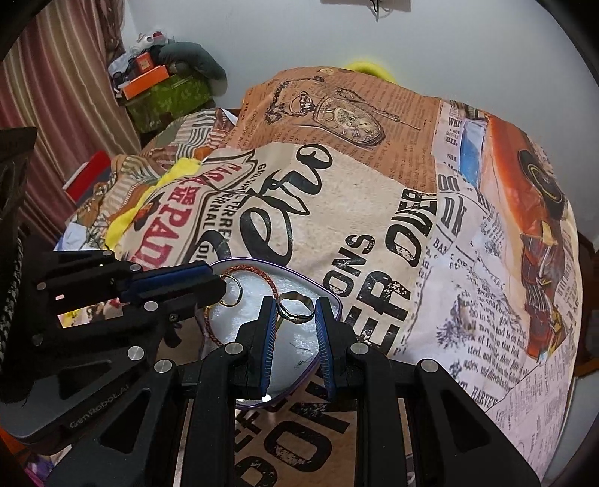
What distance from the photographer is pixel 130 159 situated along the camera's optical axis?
68.7 centimetres

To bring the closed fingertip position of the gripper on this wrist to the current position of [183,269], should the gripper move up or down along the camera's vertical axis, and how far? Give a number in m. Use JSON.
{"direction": "up", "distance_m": 0.024}

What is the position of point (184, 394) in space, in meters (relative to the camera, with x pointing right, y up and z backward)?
(-0.038, -0.051, -0.062)

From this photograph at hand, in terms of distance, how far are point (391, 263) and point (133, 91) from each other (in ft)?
4.90

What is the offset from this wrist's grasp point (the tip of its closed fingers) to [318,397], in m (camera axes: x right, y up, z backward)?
(0.017, -0.064, -0.002)

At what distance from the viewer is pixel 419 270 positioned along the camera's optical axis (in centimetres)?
17.6

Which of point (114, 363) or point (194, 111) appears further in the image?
point (194, 111)

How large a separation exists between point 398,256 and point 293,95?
0.35 m

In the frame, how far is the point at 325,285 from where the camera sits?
17.3 centimetres

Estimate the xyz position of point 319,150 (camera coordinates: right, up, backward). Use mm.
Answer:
(34, 117, -262)

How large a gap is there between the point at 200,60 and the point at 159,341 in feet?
5.02

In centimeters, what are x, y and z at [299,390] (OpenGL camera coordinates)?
(0.5, -10.0, -14.0)

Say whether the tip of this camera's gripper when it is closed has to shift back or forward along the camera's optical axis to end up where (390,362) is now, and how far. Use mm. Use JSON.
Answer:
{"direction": "back", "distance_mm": 61}

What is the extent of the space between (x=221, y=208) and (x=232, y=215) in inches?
0.65

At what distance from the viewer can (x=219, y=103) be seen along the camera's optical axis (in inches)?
54.48

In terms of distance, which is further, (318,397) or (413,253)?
(413,253)

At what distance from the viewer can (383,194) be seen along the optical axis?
0.23m

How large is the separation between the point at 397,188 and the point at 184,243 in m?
0.23

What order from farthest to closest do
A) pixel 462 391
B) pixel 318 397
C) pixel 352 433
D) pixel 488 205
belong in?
pixel 488 205 → pixel 318 397 → pixel 352 433 → pixel 462 391

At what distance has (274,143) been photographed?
30.5 centimetres

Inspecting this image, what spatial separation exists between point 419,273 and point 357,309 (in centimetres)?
6.5

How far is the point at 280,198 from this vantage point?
0.22 meters

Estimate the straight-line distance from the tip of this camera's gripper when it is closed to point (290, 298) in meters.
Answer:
0.02

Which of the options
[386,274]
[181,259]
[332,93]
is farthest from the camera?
[332,93]

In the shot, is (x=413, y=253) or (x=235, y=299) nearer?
(x=235, y=299)

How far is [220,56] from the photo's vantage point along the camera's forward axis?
1039mm

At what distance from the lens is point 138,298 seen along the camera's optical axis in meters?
0.10
